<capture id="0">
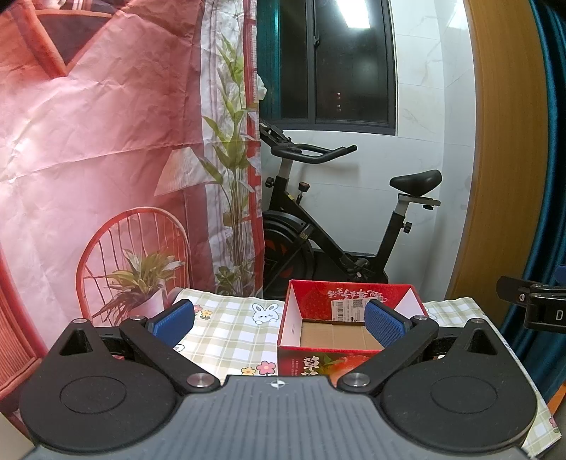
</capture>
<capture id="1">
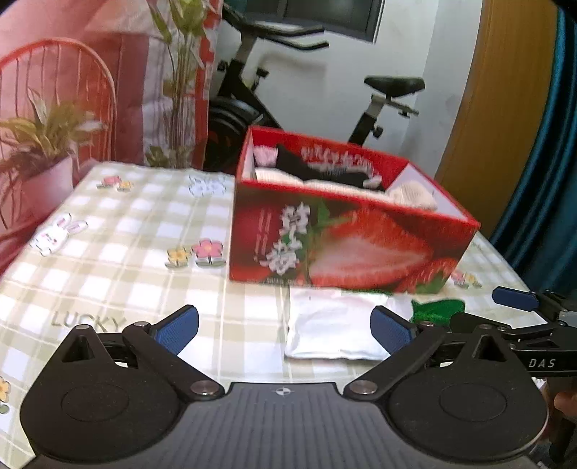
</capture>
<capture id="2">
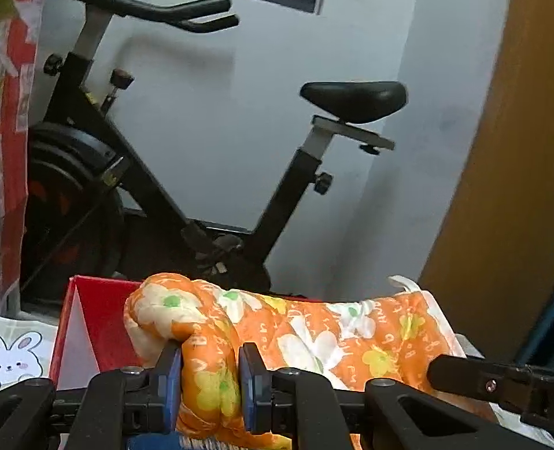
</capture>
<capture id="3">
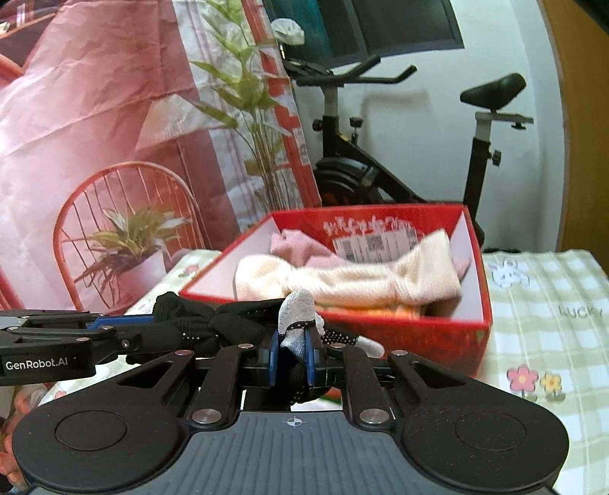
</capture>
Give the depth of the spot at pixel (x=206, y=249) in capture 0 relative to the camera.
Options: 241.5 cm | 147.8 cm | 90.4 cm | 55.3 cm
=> 90.4 cm
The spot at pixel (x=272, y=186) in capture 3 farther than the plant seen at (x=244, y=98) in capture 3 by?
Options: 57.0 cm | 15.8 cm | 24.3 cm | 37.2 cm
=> 15.8 cm
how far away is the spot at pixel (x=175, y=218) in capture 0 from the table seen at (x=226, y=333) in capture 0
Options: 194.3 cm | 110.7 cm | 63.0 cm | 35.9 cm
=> 35.9 cm
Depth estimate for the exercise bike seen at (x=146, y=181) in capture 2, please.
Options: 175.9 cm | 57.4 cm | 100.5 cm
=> 100.5 cm
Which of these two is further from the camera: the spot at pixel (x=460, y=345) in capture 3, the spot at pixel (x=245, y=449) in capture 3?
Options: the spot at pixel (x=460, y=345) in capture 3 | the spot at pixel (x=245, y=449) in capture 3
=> the spot at pixel (x=460, y=345) in capture 3
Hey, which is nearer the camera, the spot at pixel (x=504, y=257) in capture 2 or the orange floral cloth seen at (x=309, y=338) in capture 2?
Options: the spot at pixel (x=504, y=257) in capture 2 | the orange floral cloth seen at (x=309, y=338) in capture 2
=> the orange floral cloth seen at (x=309, y=338) in capture 2
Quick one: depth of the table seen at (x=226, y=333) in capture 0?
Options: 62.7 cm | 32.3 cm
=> 62.7 cm
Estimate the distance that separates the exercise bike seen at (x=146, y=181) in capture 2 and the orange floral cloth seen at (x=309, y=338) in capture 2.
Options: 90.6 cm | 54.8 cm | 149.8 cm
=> 90.6 cm
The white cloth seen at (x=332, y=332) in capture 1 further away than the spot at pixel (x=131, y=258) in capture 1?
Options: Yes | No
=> No
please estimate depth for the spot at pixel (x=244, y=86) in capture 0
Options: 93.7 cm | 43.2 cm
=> 93.7 cm
